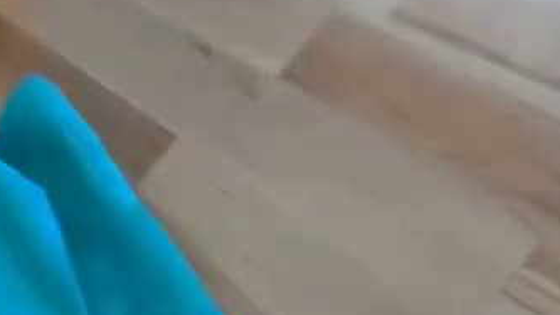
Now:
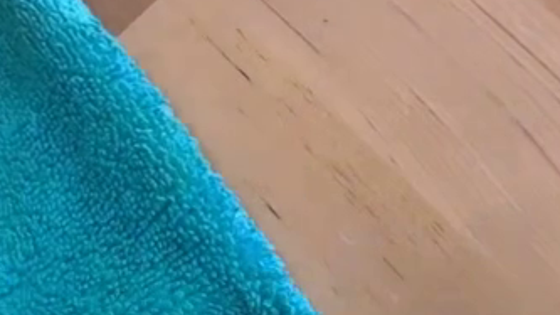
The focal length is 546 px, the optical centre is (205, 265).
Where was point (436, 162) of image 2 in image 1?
[332, 223]
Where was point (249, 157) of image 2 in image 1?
[230, 237]
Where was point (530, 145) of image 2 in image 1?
[378, 206]
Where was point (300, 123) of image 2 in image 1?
[256, 215]
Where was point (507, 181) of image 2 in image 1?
[369, 227]
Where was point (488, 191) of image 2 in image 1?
[361, 233]
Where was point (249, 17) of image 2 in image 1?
[219, 162]
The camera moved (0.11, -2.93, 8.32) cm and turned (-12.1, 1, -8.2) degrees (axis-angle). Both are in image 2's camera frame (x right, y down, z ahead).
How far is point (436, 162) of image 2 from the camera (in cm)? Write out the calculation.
In image 1: (332, 223)
Lens distortion: small
With the camera's turn undone = (332, 223) rotated by (12.1, -1, 8.2) degrees = (340, 123)
Shift in x = 340 - 436 = -96 px
Pixels from centre = 340 - 205 = 135 px
Depth = (focal length × move right - pixels from centre × move ahead) / shift = (546 × 0.11 - 135 × 8.32) / (-96) = (60.06 - 1123.2) / (-96) = -1063.14 / (-96) = 11.1 cm
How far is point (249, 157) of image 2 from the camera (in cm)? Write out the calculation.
In image 1: (230, 237)
Lens distortion: small
With the camera's turn undone = (230, 237) rotated by (12.1, -1, 8.2) degrees = (233, 122)
Shift in y = 122 - 157 = -35 px
Pixels from centre = 122 - 265 = -143 px
Depth = (focal length × move down - pixels from centre × move ahead) / shift = (546 × (-2.93) - (-143) × 8.32) / (-35) = (-1599.78 - (-1189.76)) / (-35) = -410.02 / (-35) = 11.7 cm
